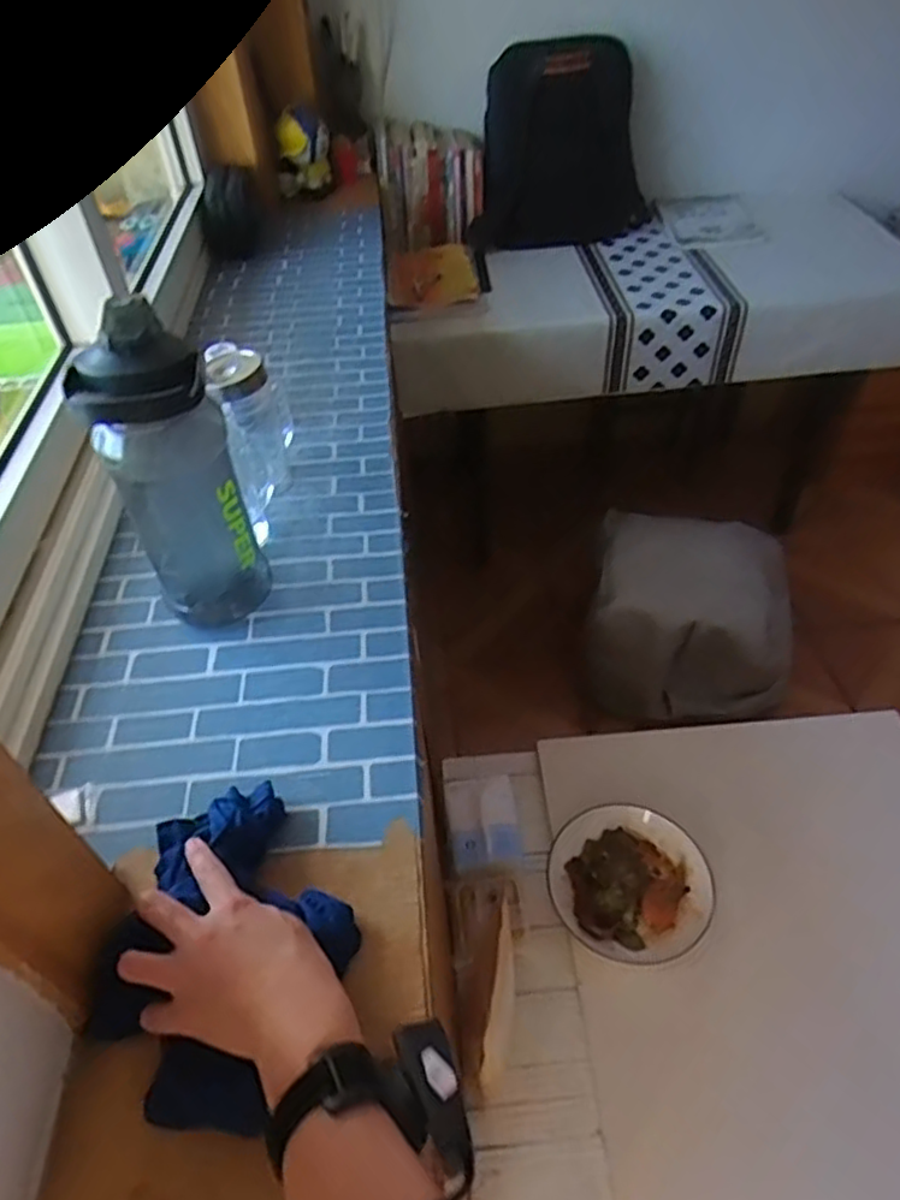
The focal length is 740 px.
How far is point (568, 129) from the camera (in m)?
1.494
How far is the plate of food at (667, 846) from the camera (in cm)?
94.9
